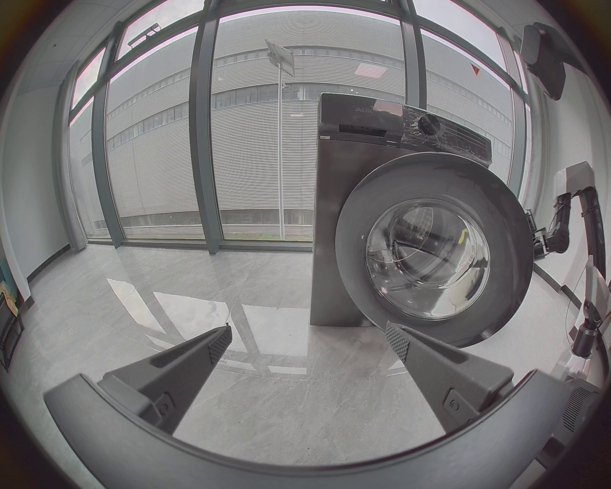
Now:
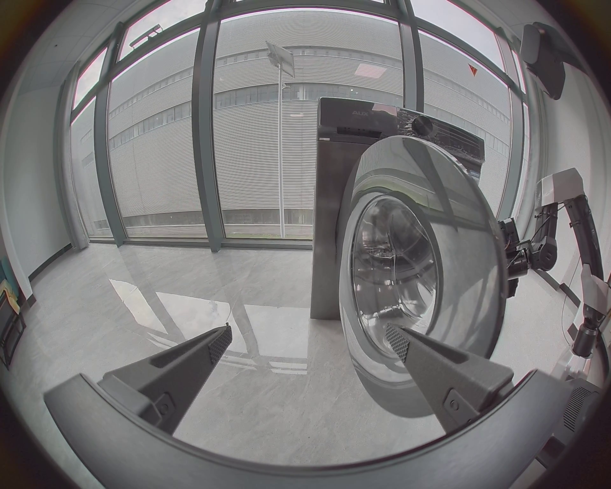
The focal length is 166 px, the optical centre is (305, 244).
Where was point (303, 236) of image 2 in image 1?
[303, 238]
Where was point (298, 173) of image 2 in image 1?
[299, 173]
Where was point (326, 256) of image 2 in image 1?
[326, 259]
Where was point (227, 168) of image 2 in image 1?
[227, 168]
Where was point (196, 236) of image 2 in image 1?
[194, 237]
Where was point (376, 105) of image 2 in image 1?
[379, 102]
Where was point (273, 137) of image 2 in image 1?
[273, 137]
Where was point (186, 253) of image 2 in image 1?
[185, 255]
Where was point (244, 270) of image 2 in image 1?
[242, 273]
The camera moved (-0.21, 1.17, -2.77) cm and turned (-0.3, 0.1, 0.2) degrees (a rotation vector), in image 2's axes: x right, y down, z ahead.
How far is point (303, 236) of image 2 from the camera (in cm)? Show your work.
Same point in image 1: (303, 238)
Lens distortion: small
Corrected for the turn = (303, 238) rotated by (0.3, -0.1, -0.2) degrees = (303, 237)
Shift in y = 237 - 236 = 1 px, too small to triangulate
Estimated depth ≈ 135.7 cm
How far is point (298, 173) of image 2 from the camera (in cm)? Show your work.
Same point in image 1: (299, 173)
Lens distortion: small
Corrected for the turn = (299, 173) rotated by (0.3, -0.1, -0.2) degrees = (298, 172)
Shift in y = 172 - 173 = -1 px, too small to triangulate
Estimated depth ≈ 113.1 cm
